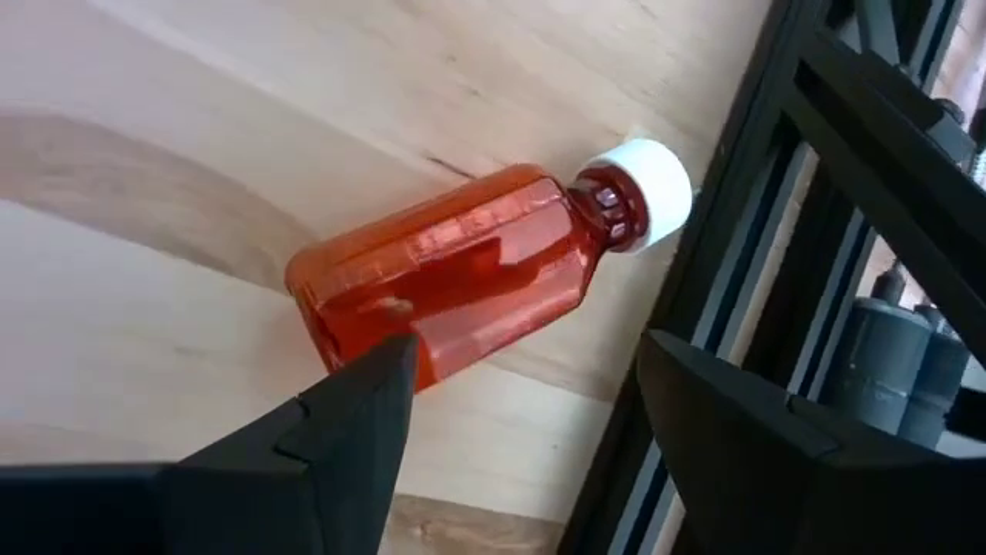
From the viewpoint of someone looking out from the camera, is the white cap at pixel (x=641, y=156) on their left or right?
right

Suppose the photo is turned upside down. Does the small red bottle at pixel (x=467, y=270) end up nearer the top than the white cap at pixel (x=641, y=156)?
yes

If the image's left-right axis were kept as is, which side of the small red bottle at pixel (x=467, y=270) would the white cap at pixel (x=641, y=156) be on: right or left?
right

